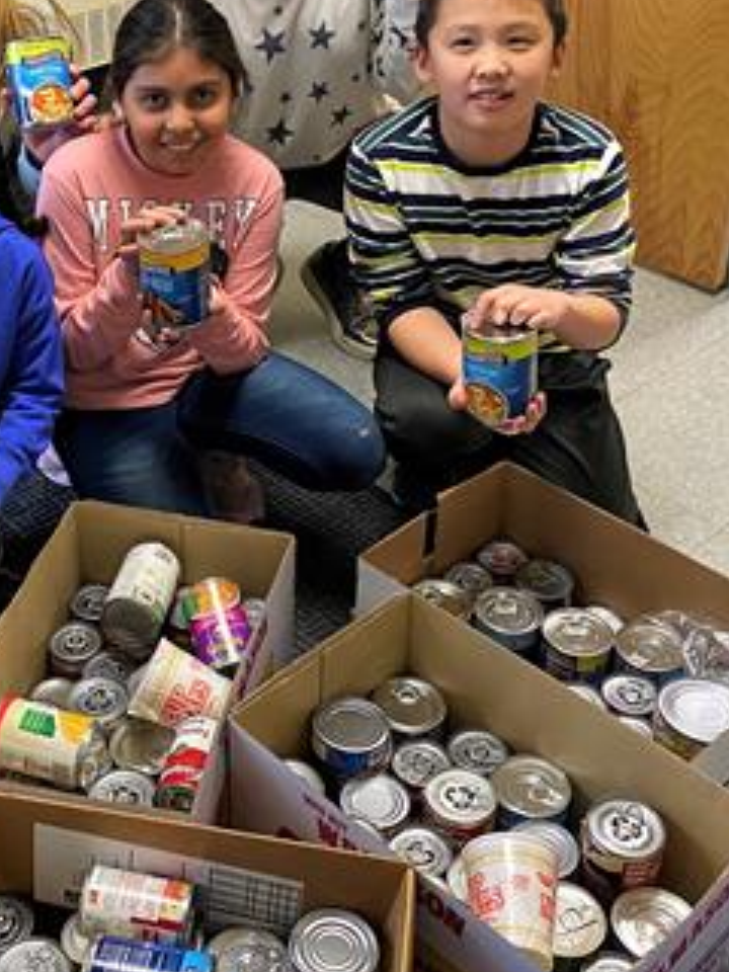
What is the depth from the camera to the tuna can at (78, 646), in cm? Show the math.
Opposite edges: (75, 620), (75, 678)
Real span parallel to the image plane ≈ 6.5 cm
Apparent span = 678 − 620 = 58 px
Focal length ≈ 1370 px
Depth = focal length × real span / apparent span = 1370 × 6.5 / 58 = 153.5 cm
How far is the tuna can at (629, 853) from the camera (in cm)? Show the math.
Opposite edges: (617, 798), (617, 895)
Real span parallel to the image plane ≈ 8.8 cm
Apparent span = 895 − 798 = 97 px
Depth = focal length × real span / apparent span = 1370 × 8.8 / 97 = 124.3 cm
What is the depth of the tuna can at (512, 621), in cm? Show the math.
Opposite edges: (472, 617), (544, 617)
Real span parallel to the image plane ≈ 7.9 cm
Apparent span = 544 − 472 = 72 px
Depth = focal length × real span / apparent span = 1370 × 7.9 / 72 = 150.3 cm
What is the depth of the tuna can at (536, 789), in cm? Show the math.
Opposite edges: (493, 788), (572, 789)
Real span parallel to the image plane ≈ 7.6 cm
Apparent span = √((572 − 493)² + (789 − 788)²) = 79 px
Depth = focal length × real span / apparent span = 1370 × 7.6 / 79 = 131.8 cm
